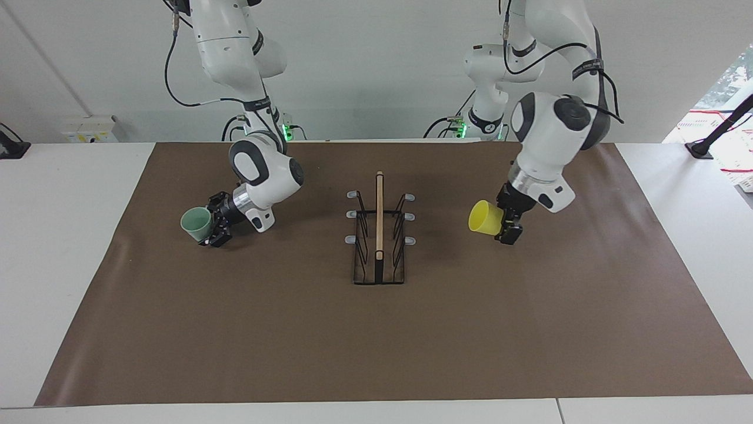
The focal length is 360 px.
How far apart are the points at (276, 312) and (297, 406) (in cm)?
22.1
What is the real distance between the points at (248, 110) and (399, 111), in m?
1.15
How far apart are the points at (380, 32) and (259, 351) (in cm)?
135.4
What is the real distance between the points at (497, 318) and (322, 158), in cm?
72.4
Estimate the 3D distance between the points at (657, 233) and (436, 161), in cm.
68.2
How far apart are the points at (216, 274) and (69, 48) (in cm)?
139.0
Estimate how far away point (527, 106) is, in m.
0.69
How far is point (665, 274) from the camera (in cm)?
97.9
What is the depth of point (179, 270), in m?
0.95
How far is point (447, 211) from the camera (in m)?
1.08
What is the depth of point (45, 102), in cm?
174.7
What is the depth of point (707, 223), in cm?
108.3
